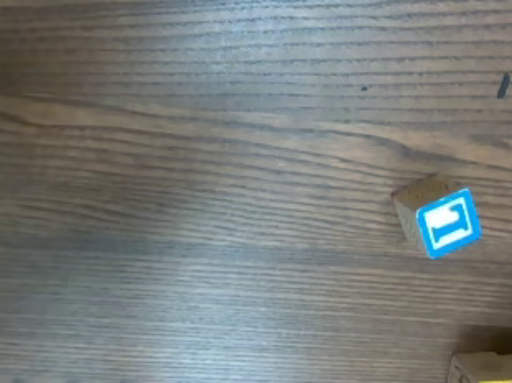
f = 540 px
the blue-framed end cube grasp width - 3.1 centimeters
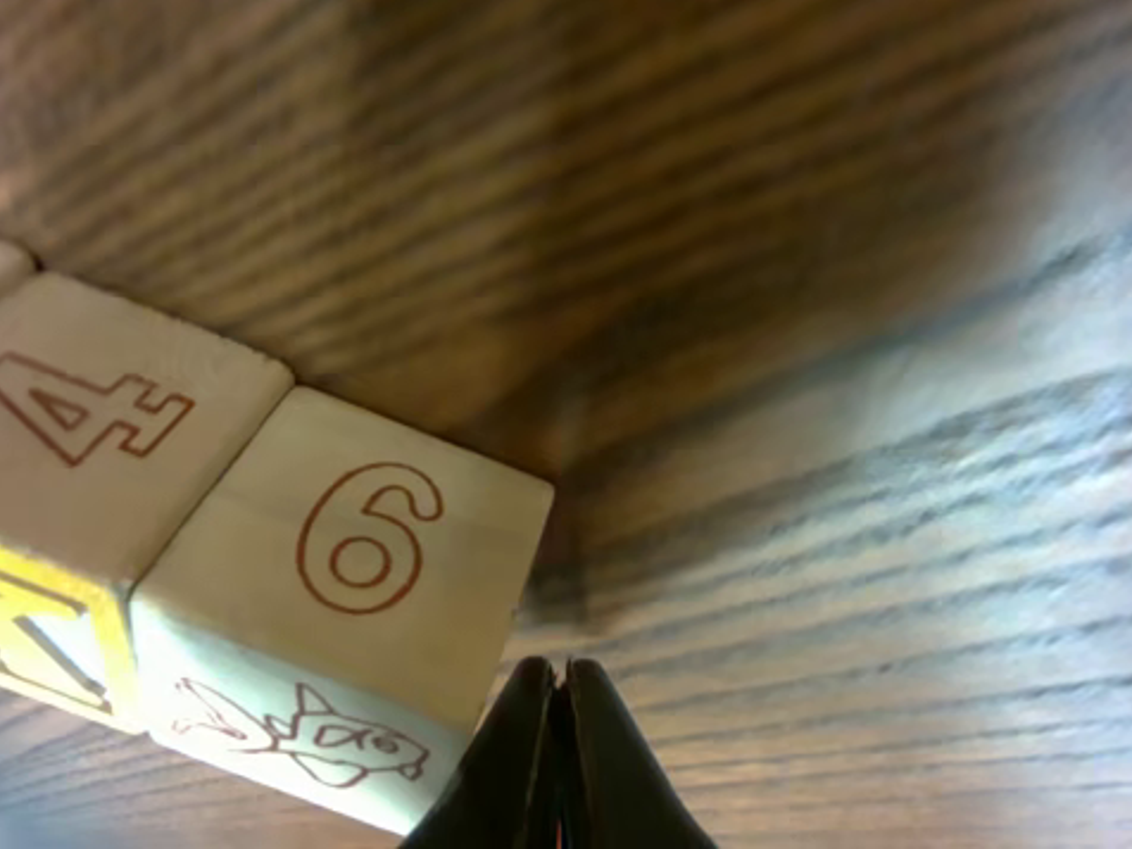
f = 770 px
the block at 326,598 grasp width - 3.3 centimeters
